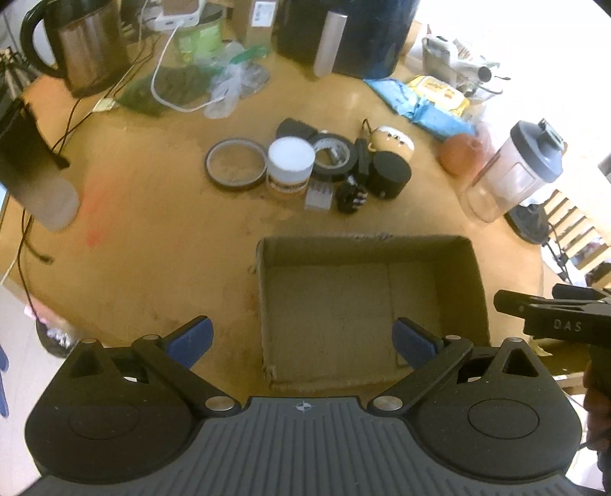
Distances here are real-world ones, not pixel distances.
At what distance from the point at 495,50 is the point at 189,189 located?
2.649 feet

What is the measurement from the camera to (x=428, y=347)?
0.096 meters

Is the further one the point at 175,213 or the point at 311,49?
the point at 311,49

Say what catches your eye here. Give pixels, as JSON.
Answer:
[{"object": "dark bottle", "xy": [33, 168]}]

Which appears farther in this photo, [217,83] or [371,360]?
[217,83]

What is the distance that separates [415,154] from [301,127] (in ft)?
0.661

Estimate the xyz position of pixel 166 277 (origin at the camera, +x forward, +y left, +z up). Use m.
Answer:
(0.292, 0.154, -0.025)

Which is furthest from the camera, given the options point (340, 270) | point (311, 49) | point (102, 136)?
point (311, 49)

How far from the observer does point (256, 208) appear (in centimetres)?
34.1

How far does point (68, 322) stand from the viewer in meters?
0.247

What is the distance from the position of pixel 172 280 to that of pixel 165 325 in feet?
0.169

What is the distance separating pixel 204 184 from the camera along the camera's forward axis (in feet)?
1.125

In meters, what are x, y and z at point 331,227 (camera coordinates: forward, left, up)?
(0.347, -0.034, 0.034)

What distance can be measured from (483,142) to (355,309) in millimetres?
407

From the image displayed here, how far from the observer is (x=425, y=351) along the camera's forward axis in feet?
0.320

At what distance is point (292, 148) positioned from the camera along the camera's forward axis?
307 mm

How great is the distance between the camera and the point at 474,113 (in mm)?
462

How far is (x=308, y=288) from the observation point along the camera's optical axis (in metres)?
0.306
